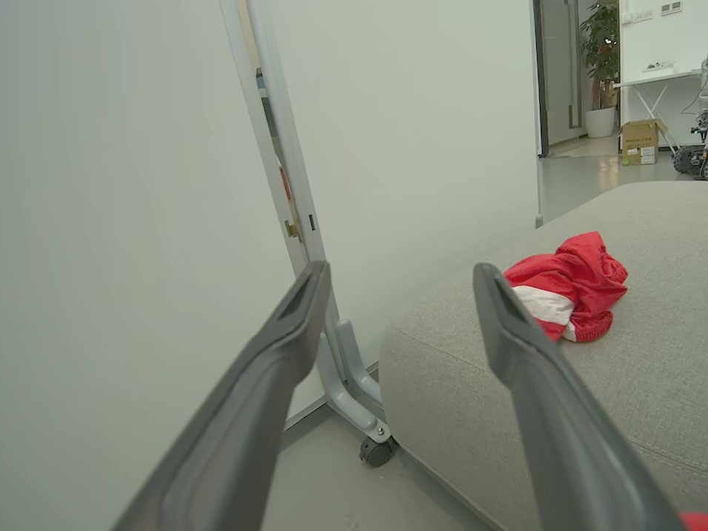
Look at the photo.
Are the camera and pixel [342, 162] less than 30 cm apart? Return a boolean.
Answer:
False
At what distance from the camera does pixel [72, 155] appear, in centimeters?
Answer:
Estimated at 54.5 cm.
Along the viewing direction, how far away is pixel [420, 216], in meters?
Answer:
0.965 m, roughly.
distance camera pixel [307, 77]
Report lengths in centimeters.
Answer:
Approximately 72.5 cm.
